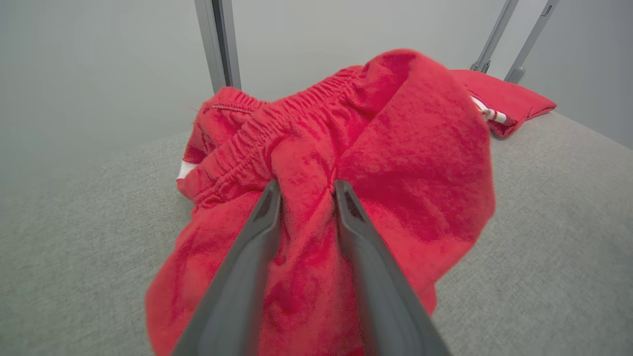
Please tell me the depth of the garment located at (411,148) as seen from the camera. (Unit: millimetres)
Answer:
110 millimetres
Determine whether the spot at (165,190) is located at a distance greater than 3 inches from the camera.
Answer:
yes
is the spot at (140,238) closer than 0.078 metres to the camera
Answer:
no
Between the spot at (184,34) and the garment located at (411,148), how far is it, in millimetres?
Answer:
500 millimetres
